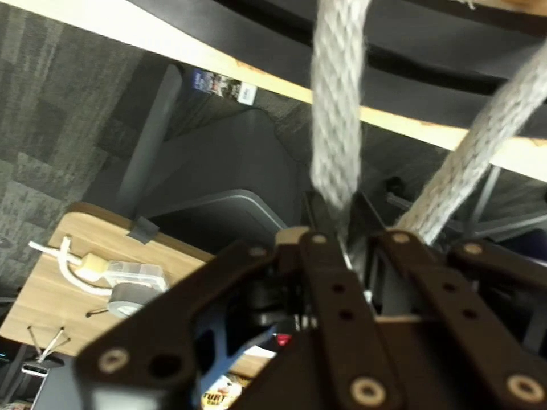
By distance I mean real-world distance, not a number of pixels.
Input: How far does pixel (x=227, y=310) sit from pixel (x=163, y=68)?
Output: 119.9 cm
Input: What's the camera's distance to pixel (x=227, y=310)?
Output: 11.3 cm.
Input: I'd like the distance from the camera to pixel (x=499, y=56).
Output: About 21.8 cm from the camera.
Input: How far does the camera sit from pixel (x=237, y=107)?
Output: It's about 125.1 cm away.
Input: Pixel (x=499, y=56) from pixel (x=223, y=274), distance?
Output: I'd say 19.4 cm.
